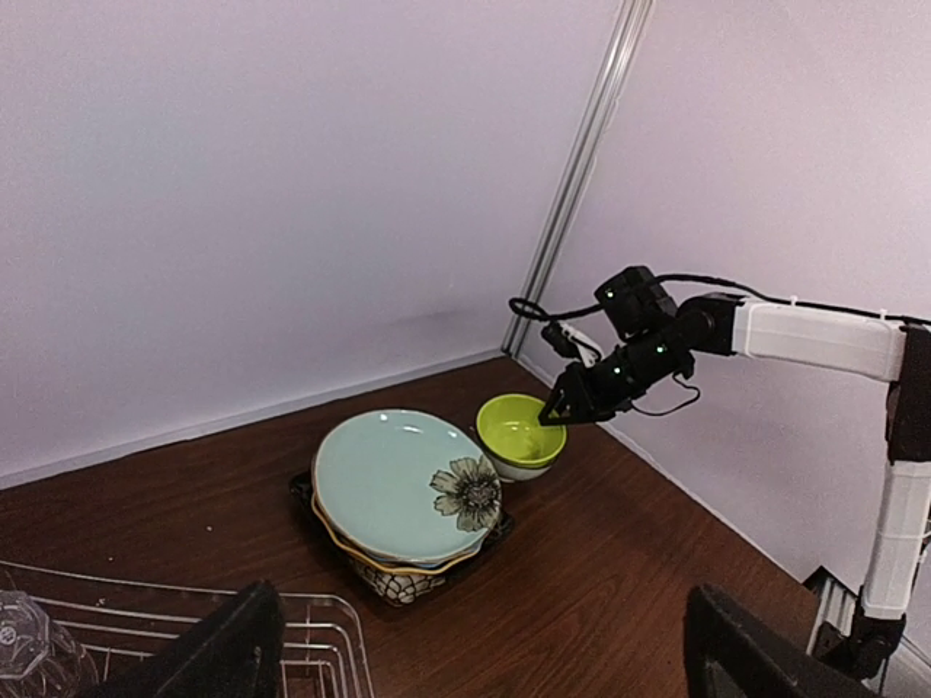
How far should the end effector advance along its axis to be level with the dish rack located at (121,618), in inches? 5.0 inches
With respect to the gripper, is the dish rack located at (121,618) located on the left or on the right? left
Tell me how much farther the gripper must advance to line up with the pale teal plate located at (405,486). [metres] 0.336 metres
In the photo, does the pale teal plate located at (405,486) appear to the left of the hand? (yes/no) yes
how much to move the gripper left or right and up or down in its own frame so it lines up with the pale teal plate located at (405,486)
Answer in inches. left by 3.2 inches, down by 9.2 inches
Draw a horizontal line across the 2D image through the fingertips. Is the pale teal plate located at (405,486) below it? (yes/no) no
